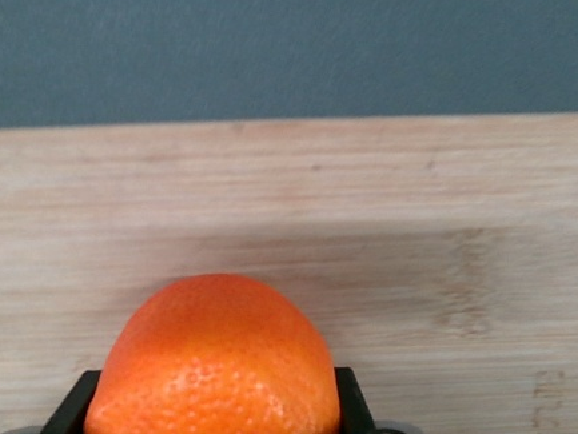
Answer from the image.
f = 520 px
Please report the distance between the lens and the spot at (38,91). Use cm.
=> 15.9
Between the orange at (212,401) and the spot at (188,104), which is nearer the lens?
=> orange at (212,401)
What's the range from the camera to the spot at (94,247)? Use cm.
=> 15.7
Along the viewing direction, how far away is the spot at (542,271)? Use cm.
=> 17.1
